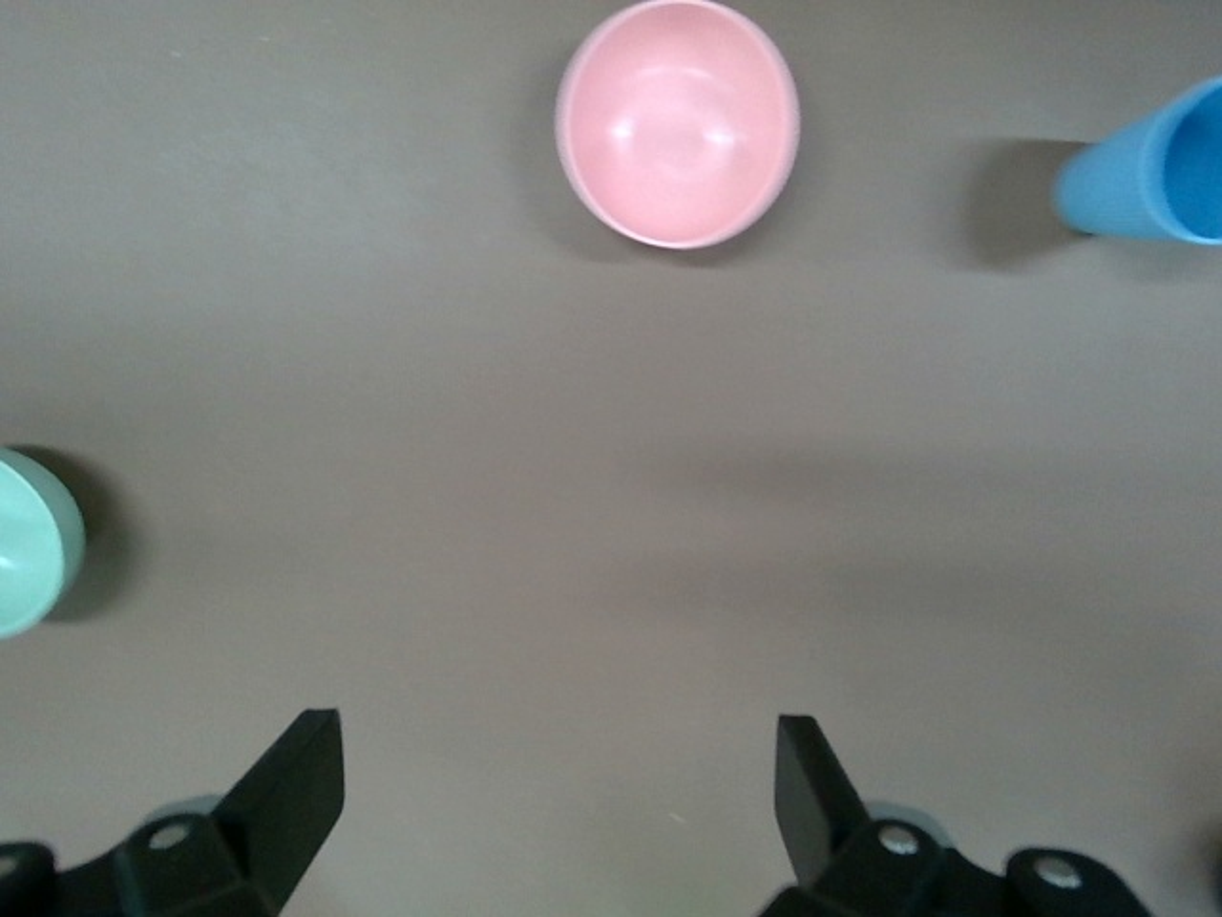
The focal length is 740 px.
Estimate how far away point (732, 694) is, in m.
0.569
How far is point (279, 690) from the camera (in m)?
0.567
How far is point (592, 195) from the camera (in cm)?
44.1
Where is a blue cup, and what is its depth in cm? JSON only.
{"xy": [1148, 182], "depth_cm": 39.1}
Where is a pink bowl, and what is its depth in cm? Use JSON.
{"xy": [676, 109], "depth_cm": 46.2}
